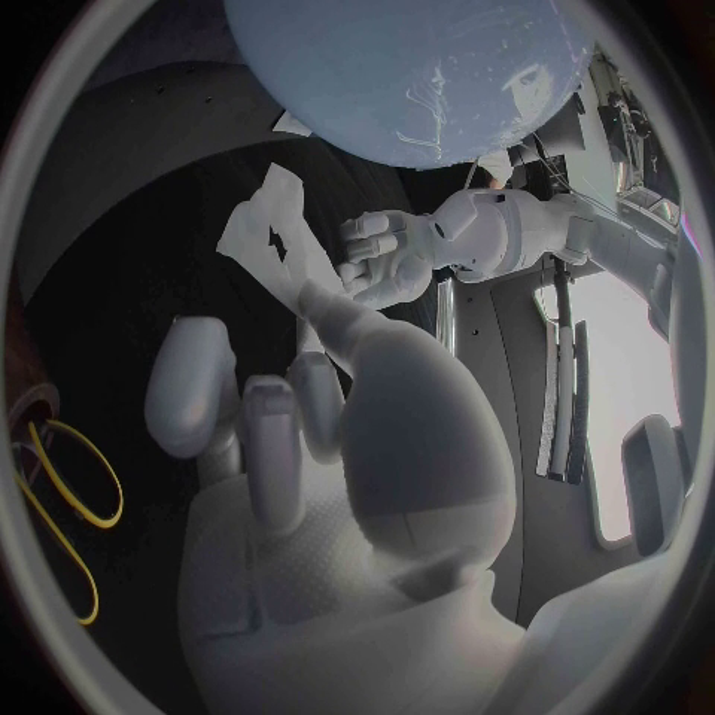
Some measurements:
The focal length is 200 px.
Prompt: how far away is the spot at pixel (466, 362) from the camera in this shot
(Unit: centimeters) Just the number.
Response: 170.2

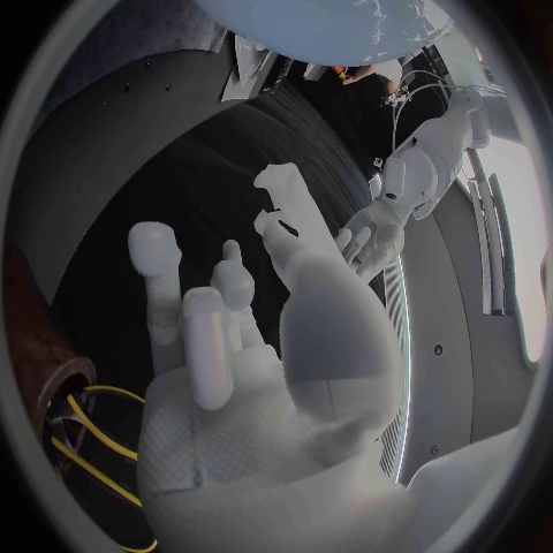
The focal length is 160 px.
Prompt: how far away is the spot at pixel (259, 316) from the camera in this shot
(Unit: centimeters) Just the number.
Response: 54.9

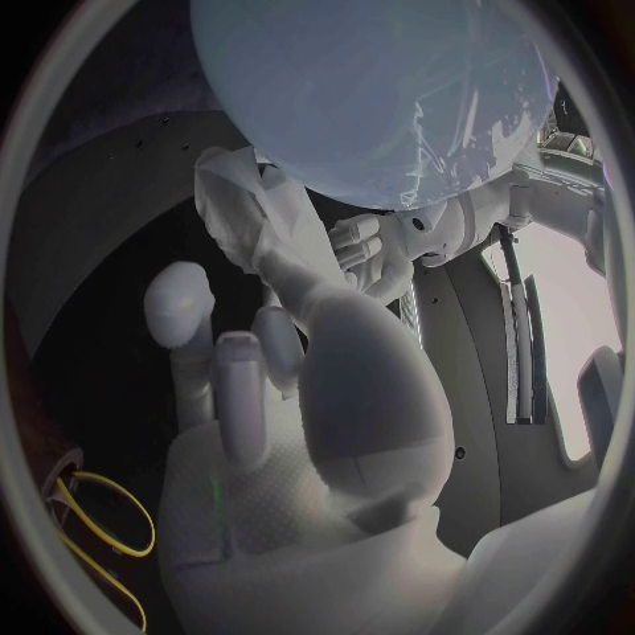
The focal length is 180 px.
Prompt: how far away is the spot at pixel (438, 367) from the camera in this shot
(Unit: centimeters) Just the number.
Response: 135.1

